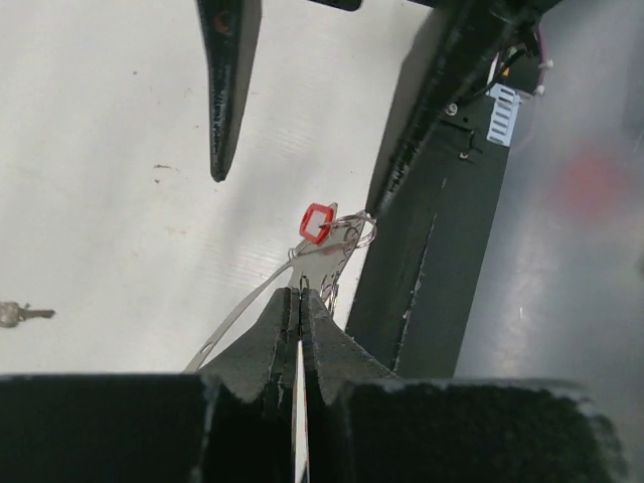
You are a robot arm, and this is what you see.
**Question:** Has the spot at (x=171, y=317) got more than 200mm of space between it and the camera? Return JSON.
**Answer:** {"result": true}

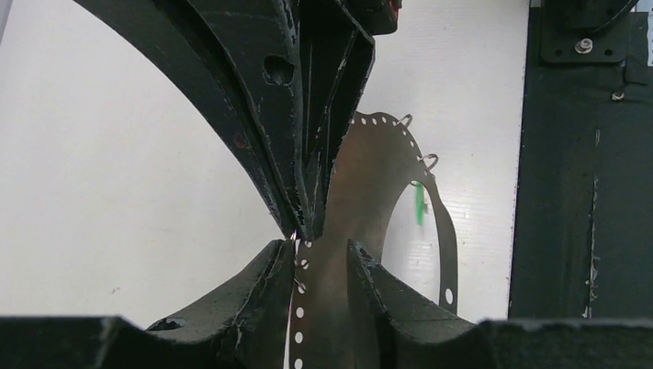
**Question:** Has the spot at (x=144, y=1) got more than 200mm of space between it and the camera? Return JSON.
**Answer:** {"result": false}

